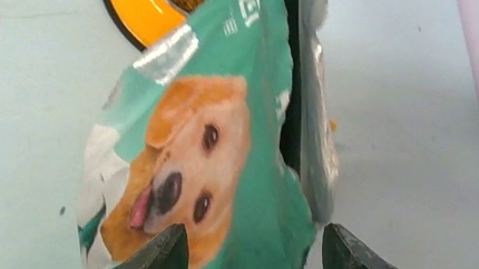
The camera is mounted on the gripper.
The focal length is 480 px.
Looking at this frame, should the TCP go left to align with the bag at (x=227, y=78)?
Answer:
Yep.
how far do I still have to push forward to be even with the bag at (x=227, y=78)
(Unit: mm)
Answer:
95mm.
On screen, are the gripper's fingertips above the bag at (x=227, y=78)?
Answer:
Nope.
